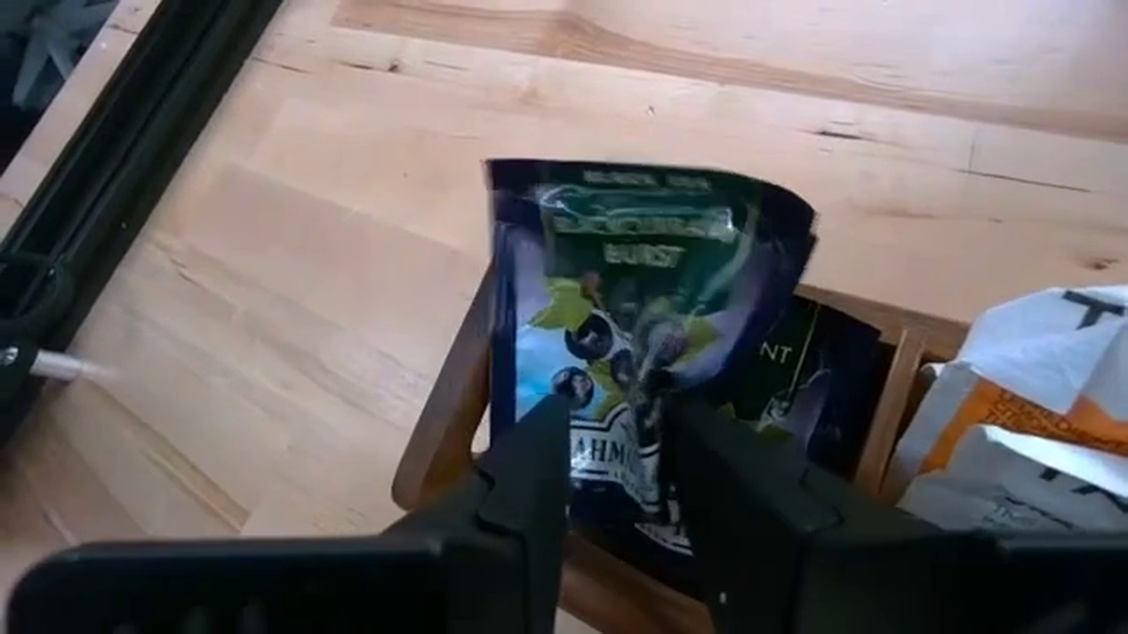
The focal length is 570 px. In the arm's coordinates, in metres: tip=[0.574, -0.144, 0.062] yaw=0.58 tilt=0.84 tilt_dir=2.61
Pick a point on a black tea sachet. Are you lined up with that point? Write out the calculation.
Black tea sachet: at (638, 335)
Going straight down, the gripper lands at: (625, 416)
Offset right in the picture ≈ 0.008 m
Offset up in the picture ≈ 0.012 m
Picture right, in the arm's axes = (cos(yaw), sin(yaw)) = (cos(0.58), sin(0.58)) = (0.836, 0.548)
Picture up, in the arm's axes = (-sin(yaw), cos(yaw)) = (-0.548, 0.836)
Move = offset right × picture right + offset up × picture up = 0.008 × (0.836, 0.548) + 0.012 × (-0.548, 0.836) = (0.000, 0.014) m
Target = tip + move = (0.574, -0.144) + (0.000, 0.014) = (0.574, -0.130) m
Distance to move = √(0.000² + 0.014²) = 0.014 m
Lined up (within 0.02 m)? 0.014 < 0.02, so yes
